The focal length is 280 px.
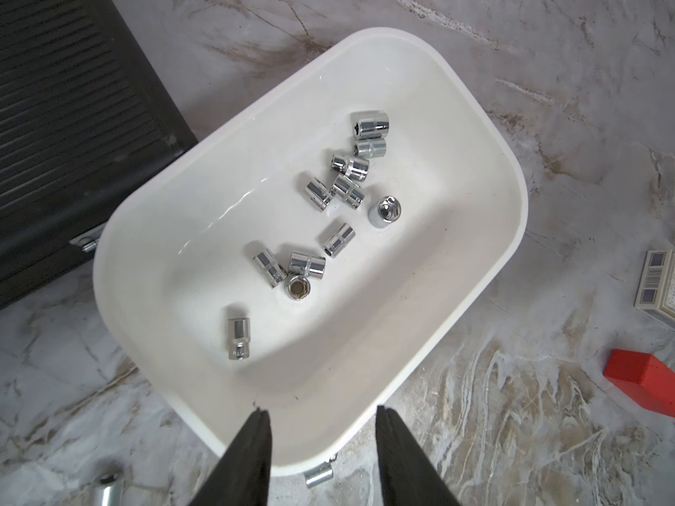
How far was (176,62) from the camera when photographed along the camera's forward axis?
21.4cm

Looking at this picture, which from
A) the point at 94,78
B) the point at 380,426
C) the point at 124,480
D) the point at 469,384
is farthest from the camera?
the point at 469,384

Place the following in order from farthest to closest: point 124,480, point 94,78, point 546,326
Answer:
point 546,326 → point 124,480 → point 94,78

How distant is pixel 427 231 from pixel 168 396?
8.20 inches

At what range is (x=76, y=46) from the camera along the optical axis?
0.143 meters

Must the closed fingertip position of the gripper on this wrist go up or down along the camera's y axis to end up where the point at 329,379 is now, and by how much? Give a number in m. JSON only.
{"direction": "down", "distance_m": 0.032}

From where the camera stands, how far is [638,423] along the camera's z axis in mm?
276

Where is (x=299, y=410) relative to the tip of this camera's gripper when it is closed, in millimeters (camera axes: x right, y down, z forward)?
(-22, 47, 96)

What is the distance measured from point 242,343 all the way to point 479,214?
195mm

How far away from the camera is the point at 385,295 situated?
0.228 m

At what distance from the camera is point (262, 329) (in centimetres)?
20.4

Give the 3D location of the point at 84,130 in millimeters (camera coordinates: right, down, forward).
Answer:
(-128, -58, 139)

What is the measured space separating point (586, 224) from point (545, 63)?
6.05 inches

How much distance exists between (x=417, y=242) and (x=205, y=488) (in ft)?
0.690

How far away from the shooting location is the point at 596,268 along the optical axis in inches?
11.18

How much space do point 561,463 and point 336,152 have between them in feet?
1.045

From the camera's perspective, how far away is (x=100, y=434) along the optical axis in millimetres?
177

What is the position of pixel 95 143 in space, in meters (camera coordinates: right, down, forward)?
(-0.122, -0.052, 0.140)

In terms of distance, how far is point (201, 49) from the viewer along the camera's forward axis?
22.0 centimetres

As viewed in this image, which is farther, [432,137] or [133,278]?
[432,137]

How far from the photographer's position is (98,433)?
0.176 metres

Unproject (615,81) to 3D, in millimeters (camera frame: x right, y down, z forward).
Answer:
(288, -167, 315)

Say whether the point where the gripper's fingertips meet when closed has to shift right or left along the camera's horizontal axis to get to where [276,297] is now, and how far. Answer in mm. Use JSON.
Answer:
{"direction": "left", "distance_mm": 42}

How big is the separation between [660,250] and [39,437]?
548 millimetres

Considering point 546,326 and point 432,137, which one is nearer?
point 432,137

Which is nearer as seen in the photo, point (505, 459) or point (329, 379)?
point (329, 379)

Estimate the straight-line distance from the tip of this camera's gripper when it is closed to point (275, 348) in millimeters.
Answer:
120
